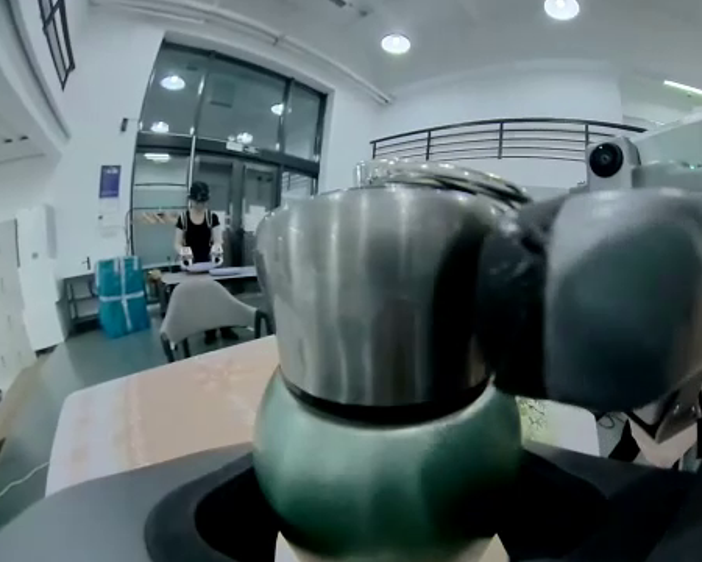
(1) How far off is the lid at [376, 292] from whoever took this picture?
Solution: 7.0 cm
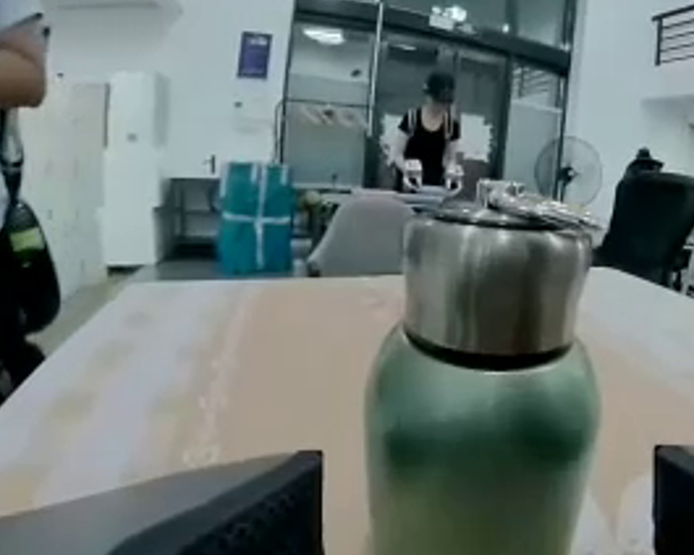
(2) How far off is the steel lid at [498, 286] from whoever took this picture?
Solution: 8.4 cm
